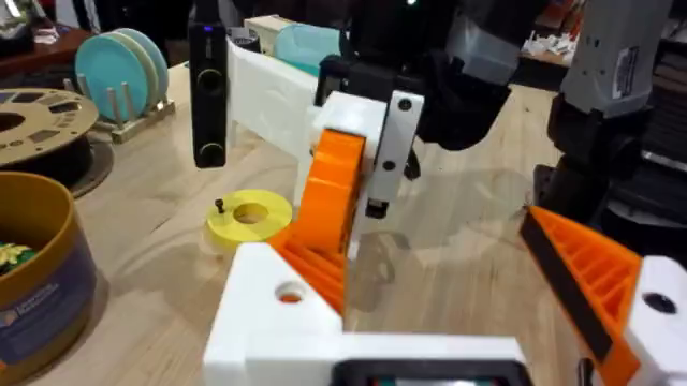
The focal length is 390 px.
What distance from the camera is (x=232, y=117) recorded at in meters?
0.32

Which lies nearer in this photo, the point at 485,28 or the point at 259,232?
the point at 485,28

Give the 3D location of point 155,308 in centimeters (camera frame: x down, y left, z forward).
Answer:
(9.4, 15.6, 33.0)

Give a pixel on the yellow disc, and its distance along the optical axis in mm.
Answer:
[249, 216], 434 mm

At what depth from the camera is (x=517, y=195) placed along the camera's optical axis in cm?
52.3

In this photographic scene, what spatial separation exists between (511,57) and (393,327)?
235 millimetres

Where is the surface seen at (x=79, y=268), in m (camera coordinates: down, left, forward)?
(0.051, 0.187, 0.281)

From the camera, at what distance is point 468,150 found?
0.61 meters

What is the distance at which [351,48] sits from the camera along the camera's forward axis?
1.021 feet

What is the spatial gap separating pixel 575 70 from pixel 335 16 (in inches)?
58.22

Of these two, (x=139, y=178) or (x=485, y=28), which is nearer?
(x=485, y=28)

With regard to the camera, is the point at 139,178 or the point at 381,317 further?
the point at 139,178

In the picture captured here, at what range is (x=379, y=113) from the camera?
20.5cm

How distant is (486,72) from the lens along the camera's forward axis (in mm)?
290

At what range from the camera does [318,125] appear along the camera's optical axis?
0.594ft

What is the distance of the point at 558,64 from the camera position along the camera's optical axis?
5.372ft

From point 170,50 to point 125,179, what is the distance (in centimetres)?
213.7

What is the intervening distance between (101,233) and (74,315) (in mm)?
134
